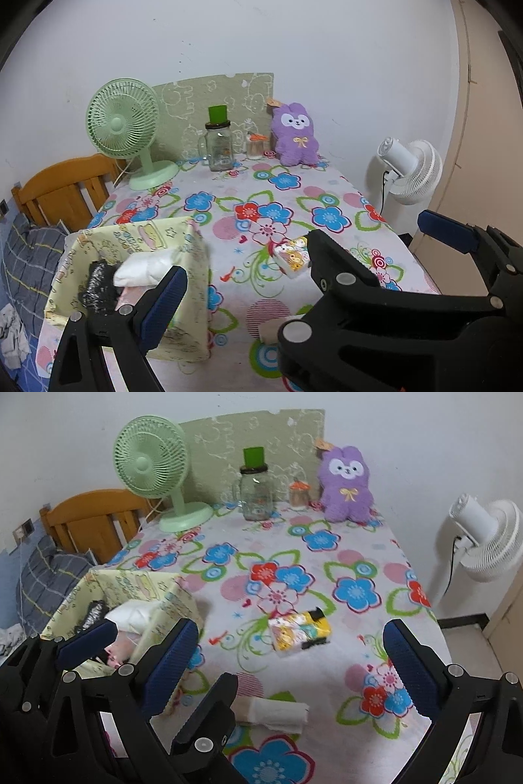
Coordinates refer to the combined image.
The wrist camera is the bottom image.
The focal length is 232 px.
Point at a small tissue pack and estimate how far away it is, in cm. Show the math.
Location: (300, 630)
Edges: (272, 638), (329, 623)
Size in pixels = √((329 − 272)² + (638 − 623)²) = 59 px
Physical size ≈ 7.5 cm
Depth = focal length × physical size / size in pixels = 232 × 7.5 / 59 = 29.5 cm
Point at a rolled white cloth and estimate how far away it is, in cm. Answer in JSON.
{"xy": [271, 711], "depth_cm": 20.3}
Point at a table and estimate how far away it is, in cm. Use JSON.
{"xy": [329, 678], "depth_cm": 24.7}
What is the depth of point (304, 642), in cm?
27.0
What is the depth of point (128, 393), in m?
0.492
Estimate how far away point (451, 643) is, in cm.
99.1
